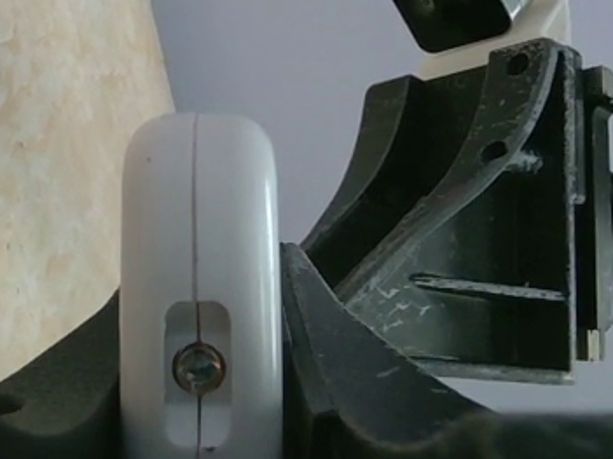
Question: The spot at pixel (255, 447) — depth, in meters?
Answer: 0.08 m

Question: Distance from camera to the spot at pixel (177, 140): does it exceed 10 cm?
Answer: no

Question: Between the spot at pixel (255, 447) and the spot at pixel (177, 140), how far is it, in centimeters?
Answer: 3 cm

